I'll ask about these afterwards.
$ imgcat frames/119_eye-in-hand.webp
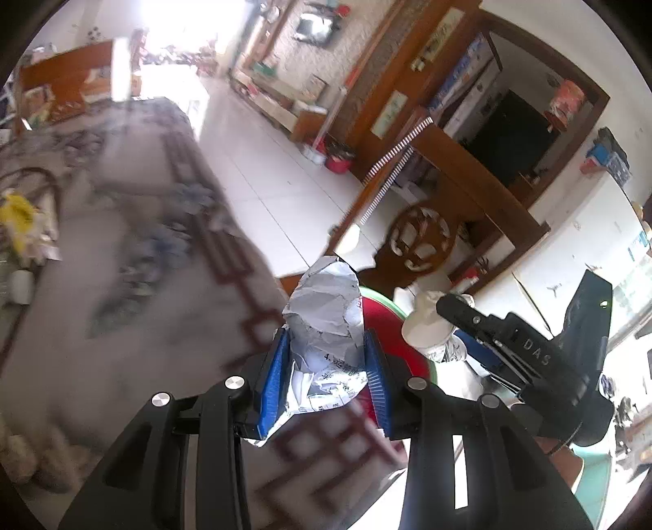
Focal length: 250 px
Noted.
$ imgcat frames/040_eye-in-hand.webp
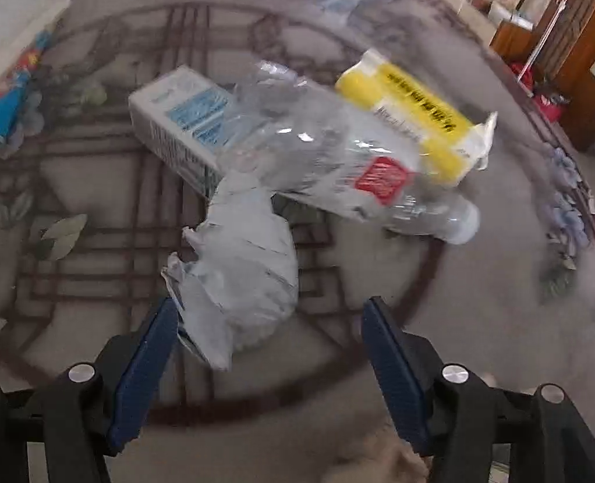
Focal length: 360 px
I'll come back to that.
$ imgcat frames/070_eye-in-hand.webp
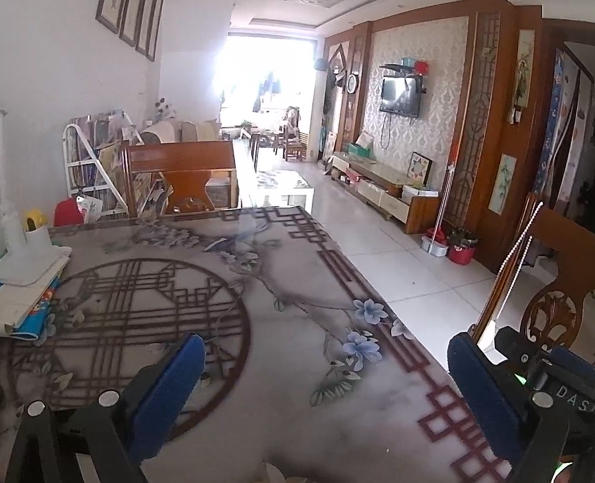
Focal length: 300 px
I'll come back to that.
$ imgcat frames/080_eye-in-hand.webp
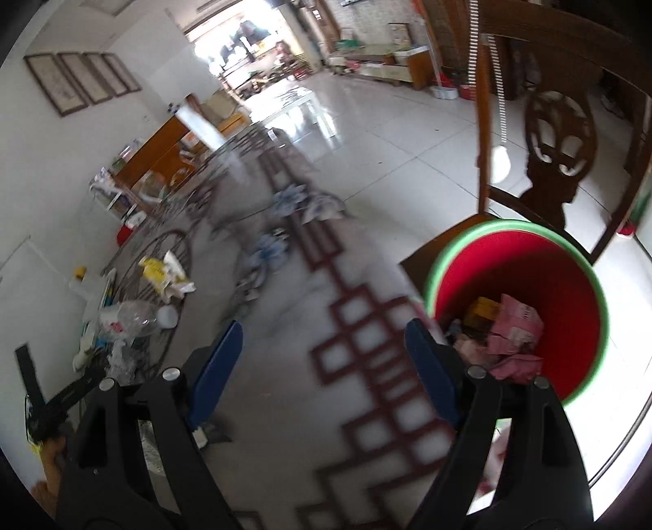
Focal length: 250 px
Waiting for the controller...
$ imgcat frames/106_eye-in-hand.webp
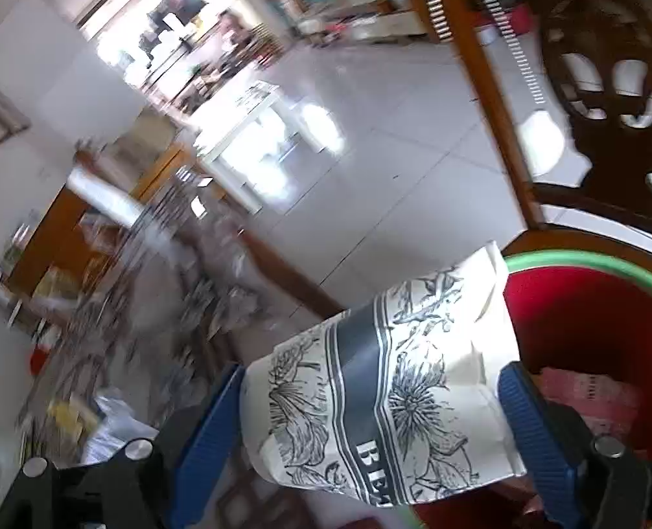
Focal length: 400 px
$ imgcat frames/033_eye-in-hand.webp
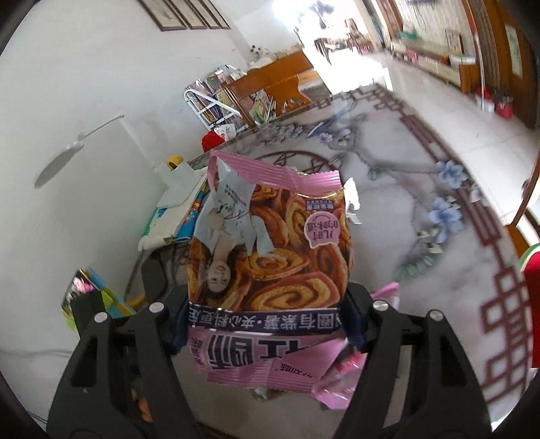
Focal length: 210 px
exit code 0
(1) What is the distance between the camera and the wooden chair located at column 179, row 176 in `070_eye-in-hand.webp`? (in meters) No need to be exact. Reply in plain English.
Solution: The camera is 0.8 m from the wooden chair located at column 179, row 176 in `070_eye-in-hand.webp`.
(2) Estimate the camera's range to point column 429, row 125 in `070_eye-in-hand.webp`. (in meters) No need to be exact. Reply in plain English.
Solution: That's 2.7 m.
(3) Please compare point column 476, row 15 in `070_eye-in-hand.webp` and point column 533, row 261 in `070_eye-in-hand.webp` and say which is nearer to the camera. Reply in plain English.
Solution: Pretty sure it's point column 476, row 15 in `070_eye-in-hand.webp`.
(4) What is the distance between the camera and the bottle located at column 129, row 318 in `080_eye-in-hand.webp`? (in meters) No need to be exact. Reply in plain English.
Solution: That's 0.3 m.
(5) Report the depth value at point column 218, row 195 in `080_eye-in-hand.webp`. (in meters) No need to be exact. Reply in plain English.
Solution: Roughly 0.5 m.
